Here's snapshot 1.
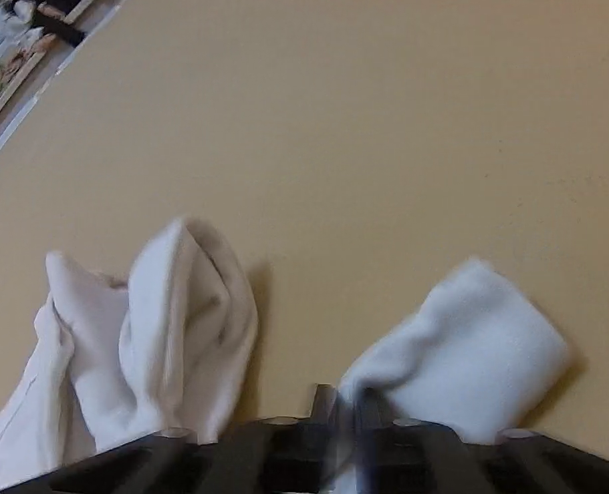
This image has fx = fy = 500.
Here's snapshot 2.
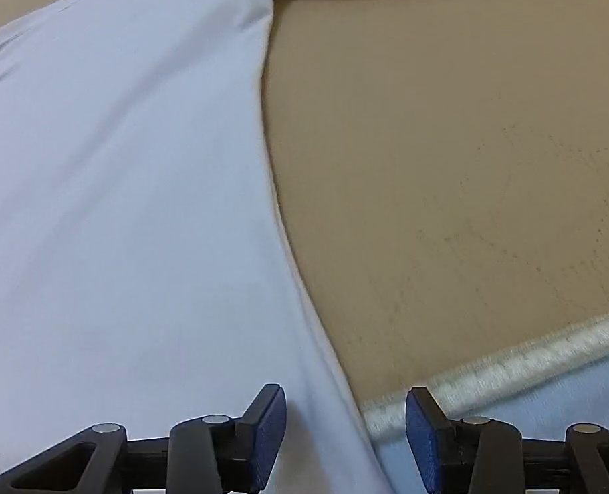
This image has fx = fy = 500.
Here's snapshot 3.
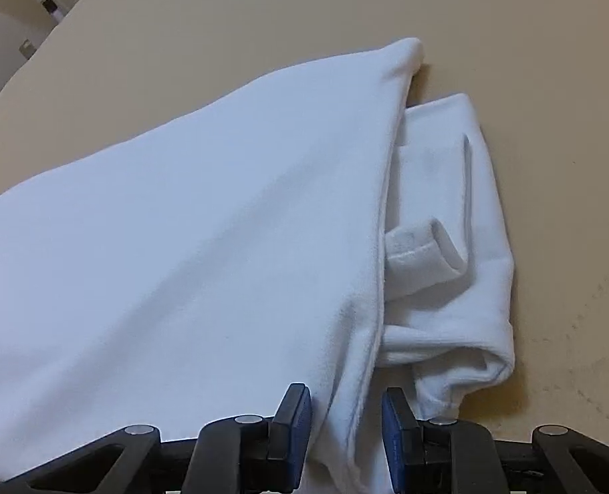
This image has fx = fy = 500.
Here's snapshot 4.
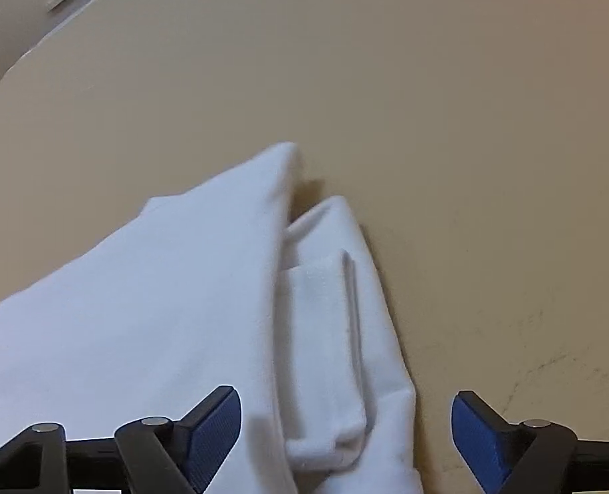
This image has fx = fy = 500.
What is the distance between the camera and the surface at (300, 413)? 16.2 centimeters
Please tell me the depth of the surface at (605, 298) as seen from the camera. 17.4 centimeters
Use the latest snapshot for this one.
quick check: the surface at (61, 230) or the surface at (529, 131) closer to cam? the surface at (529, 131)
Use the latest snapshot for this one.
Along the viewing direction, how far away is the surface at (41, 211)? 45.9 centimeters
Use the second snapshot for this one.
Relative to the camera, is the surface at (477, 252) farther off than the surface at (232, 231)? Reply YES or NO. NO
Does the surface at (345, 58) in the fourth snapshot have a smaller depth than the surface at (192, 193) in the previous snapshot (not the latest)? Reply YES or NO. NO
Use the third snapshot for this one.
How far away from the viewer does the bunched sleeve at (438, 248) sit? 15.6 centimeters
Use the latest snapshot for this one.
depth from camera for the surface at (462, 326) 19.6 centimeters
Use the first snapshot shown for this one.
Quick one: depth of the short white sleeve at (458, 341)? 14.2 centimeters
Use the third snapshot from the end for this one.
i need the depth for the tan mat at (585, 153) 17.9 centimeters
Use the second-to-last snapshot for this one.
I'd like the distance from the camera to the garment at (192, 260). 20.2 centimeters
